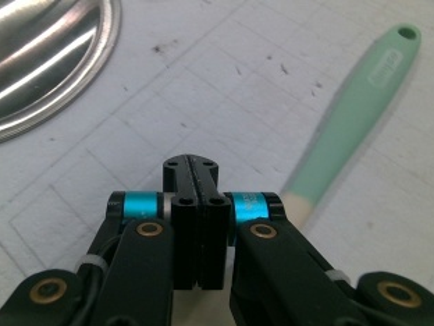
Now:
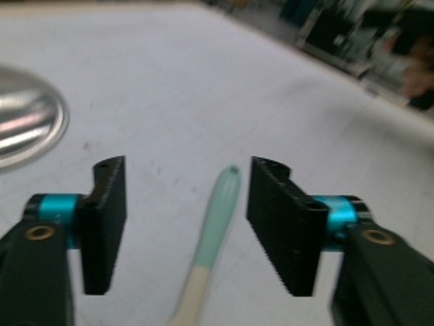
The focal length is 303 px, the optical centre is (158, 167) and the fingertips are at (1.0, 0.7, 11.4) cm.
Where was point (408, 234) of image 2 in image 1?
out of view
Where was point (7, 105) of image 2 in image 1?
[24, 8]
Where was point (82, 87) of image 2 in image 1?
out of view
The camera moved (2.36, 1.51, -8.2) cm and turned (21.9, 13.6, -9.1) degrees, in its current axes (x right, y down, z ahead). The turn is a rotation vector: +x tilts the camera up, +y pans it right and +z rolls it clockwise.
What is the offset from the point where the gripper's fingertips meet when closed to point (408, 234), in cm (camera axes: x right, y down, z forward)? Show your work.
Same point in image 1: out of view, so can't triangulate
Depth ≈ 25.7 cm
Right of the camera ≈ 21.4 cm
Down from the camera ≈ 5.8 cm
From the fingertips = (right, down, depth) - fingertips = (21.4, 5.8, 25.7) - (1.0, 0.7, 11.4) = (20.4, 5.1, 14.3) cm
Between the fingers? no
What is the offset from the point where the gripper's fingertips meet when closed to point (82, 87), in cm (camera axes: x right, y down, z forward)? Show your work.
Same point in image 1: out of view, so can't triangulate
Depth ≈ 30.0 cm
Right of the camera = (x - centre x) * depth / focal length = (82 - 158) * 30.0 / 303 = -7.5 cm
Down from the camera = (y - centre y) * depth / focal length = (87 - 167) * 30.0 / 303 = -7.9 cm
From the fingertips = (right, down, depth) - fingertips = (-7.5, -7.9, 30.0) - (1.0, 0.7, 11.4) = (-8.5, -8.6, 18.6) cm
Between the fingers? no
